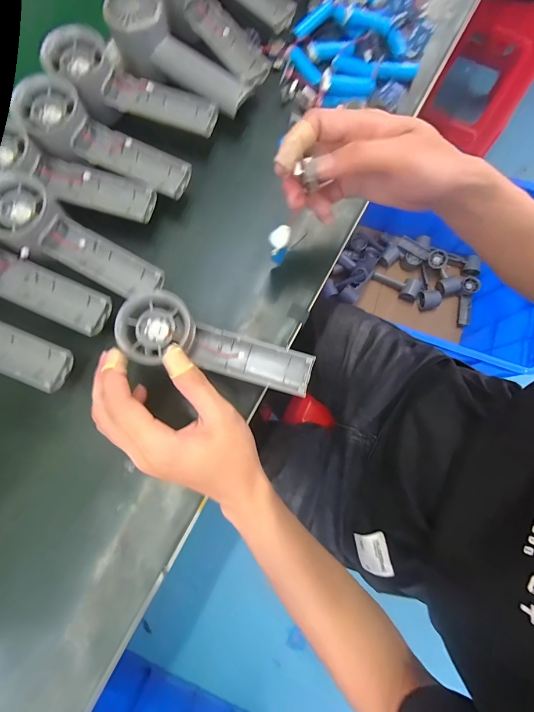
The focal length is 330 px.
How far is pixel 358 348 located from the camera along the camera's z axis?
1.601 ft

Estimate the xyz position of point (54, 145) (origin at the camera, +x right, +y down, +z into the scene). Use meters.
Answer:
(-0.193, -0.191, 0.297)

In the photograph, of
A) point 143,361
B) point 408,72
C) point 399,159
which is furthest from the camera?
point 408,72

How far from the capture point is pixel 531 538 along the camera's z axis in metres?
0.251

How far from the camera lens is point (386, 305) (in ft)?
3.611

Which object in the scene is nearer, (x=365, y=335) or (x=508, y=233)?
(x=508, y=233)

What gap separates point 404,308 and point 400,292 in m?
0.059

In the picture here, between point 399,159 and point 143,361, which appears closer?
point 399,159

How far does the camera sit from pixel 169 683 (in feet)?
2.714

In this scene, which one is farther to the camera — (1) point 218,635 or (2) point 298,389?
(1) point 218,635

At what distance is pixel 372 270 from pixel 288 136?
2.972 feet

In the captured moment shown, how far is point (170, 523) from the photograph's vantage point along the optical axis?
11.27 inches

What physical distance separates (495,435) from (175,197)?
1.300ft

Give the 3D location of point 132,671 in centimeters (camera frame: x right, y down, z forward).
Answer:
(-33.5, 78.3, 81.1)

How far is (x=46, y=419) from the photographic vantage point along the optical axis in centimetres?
30.0

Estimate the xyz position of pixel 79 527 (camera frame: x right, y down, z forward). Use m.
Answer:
(-0.160, 0.146, 0.278)

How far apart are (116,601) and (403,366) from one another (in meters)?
0.417

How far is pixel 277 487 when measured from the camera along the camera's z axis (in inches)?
18.50

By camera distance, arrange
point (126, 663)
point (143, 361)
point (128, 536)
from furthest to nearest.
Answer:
point (126, 663), point (128, 536), point (143, 361)

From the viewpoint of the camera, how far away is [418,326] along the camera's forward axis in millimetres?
1085

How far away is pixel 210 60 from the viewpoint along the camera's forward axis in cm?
33.1

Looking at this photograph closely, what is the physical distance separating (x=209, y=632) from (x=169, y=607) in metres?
0.144

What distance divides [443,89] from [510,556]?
1575mm
